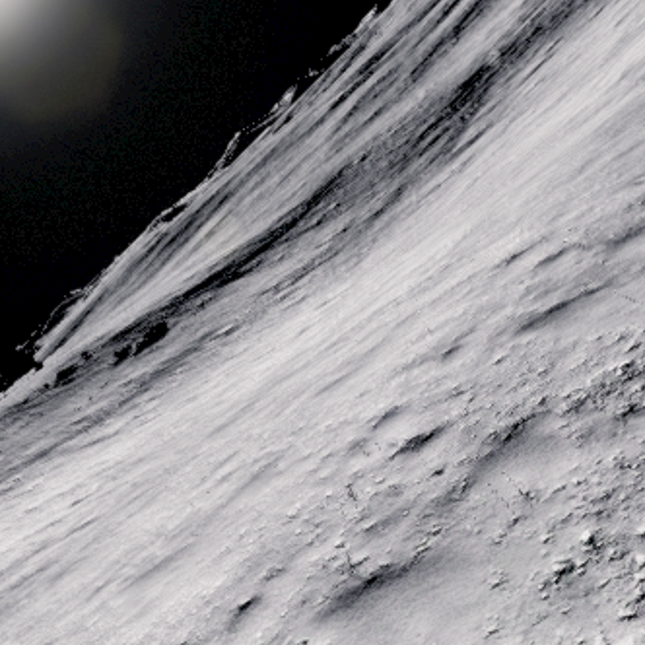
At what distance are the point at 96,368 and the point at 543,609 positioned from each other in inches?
1686

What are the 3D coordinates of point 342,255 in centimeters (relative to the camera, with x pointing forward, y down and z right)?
(3214, -351, 98)

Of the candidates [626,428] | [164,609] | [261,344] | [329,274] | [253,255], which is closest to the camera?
[626,428]

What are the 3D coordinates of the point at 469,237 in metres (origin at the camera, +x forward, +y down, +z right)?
(14.58, -1.98, 3.36)

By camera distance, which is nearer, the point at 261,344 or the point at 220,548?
the point at 220,548

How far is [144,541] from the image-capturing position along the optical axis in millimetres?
9328

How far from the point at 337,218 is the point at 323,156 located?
89.6 feet

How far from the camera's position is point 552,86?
28236mm

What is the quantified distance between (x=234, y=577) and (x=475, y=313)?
16.3 feet

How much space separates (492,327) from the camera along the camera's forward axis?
26.9 feet

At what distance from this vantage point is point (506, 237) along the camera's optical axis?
11901mm

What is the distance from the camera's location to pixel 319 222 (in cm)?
4321

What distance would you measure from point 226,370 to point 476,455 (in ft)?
62.0

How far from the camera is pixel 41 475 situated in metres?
25.3

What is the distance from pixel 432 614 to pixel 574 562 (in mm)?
987

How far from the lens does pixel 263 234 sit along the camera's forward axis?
5217 centimetres

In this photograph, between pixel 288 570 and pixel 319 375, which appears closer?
pixel 288 570

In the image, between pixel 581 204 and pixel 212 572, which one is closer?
pixel 212 572

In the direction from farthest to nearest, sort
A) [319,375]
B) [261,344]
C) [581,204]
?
[261,344] > [319,375] > [581,204]

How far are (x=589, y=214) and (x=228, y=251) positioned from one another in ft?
157

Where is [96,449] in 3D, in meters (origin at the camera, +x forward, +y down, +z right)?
(24.37, 5.03, -9.05)

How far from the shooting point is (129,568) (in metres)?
8.62

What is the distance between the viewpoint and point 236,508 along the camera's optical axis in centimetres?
801
